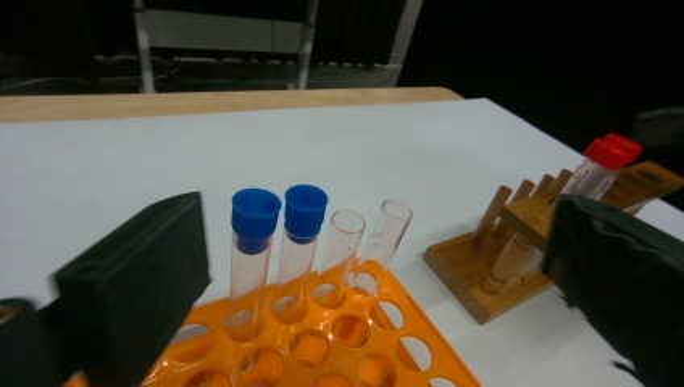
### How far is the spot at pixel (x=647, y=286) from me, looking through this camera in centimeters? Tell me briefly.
Maybe 6.1 cm.

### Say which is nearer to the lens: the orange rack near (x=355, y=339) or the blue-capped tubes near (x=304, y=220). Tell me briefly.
The blue-capped tubes, it seems.

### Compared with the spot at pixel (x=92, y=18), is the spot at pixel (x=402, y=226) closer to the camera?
yes

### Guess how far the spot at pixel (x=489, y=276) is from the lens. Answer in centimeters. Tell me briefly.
25.0 cm, roughly.

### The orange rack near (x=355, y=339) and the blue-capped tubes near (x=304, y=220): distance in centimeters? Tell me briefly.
Roughly 7.7 cm.

